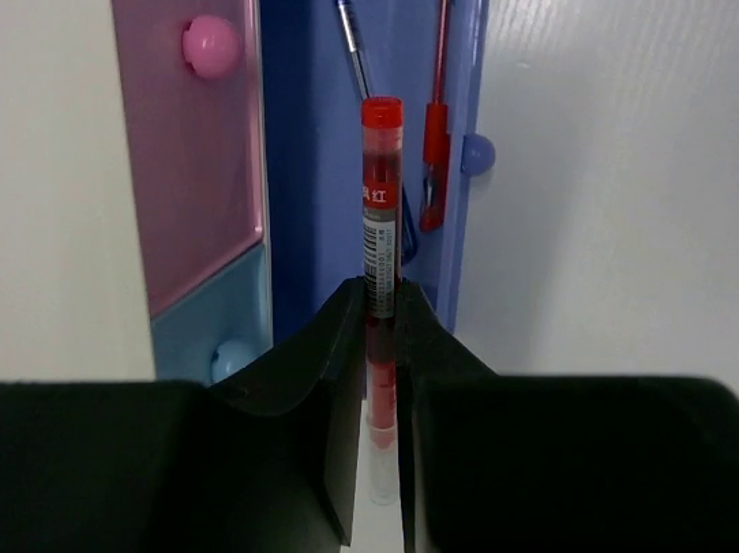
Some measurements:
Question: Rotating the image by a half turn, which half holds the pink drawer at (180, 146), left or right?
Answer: right

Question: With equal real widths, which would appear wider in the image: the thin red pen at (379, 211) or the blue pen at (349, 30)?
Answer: the thin red pen

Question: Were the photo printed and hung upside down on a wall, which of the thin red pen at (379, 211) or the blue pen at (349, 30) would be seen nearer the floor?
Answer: the blue pen

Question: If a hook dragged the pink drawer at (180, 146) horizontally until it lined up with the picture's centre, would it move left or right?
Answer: right

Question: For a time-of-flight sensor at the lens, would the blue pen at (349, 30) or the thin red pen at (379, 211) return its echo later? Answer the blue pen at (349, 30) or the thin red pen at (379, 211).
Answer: the blue pen

